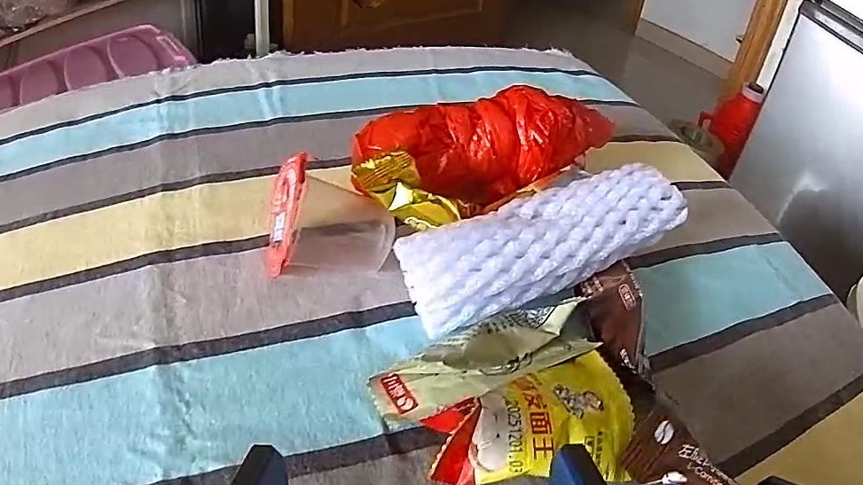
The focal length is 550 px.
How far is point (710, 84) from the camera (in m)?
1.977
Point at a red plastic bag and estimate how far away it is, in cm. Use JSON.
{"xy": [480, 150], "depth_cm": 22.8}
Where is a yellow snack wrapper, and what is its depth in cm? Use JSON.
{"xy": [573, 402], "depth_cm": 15.7}
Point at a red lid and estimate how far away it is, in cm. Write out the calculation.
Position in the image: (287, 190)
Edge pixels: (272, 275), (295, 154)
Span in the image = sqrt((295 - 272)^2 + (275 - 154)^2) = 123 px
Physical span: about 4.5 cm
Distance = focal length * physical span / span in the image = 550 * 4.5 / 123 = 20.1 cm
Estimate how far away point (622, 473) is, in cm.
15.3
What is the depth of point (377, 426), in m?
0.168
